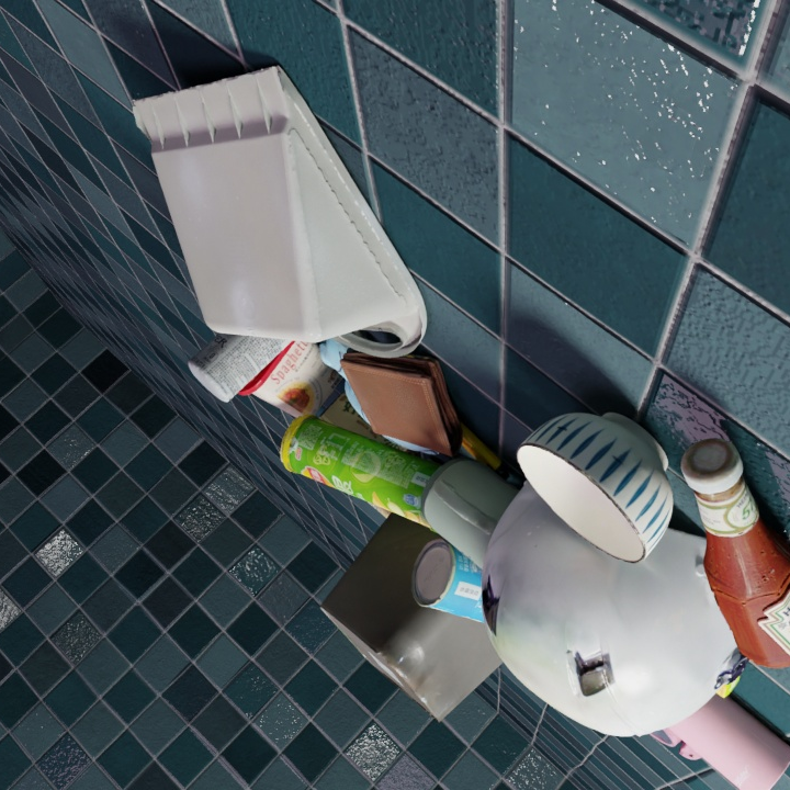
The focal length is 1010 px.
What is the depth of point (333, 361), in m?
1.05
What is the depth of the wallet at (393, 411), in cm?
97.5
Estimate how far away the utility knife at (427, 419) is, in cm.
101.5
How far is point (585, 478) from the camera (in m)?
0.68
